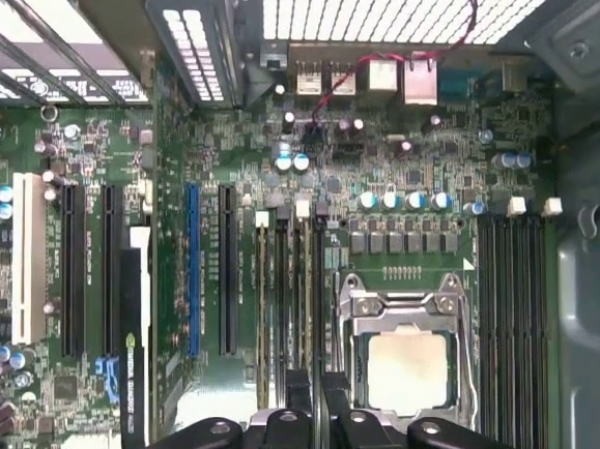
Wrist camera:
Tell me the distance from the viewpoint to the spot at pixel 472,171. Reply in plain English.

The spot at pixel 472,171 sits 9.3 inches from the camera.

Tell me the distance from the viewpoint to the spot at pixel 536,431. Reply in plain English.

The spot at pixel 536,431 sits 9.0 inches from the camera.

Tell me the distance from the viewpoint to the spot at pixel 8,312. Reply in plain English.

The spot at pixel 8,312 sits 8.3 inches from the camera.

